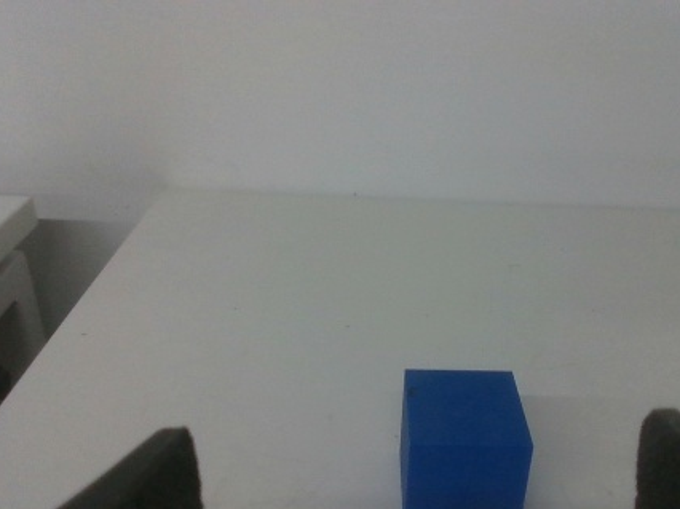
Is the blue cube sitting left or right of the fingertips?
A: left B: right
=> B: right
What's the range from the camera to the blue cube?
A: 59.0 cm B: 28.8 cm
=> B: 28.8 cm
